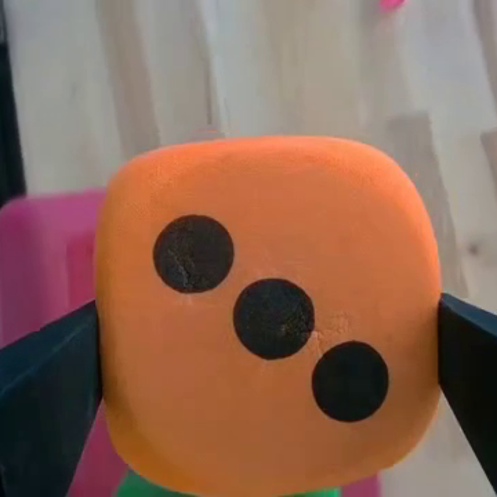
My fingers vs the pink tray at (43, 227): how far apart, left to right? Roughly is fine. 12 cm left
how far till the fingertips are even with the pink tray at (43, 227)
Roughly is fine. 14 cm
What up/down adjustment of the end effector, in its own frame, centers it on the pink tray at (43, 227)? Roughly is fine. 2 cm down
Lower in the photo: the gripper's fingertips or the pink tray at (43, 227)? the gripper's fingertips
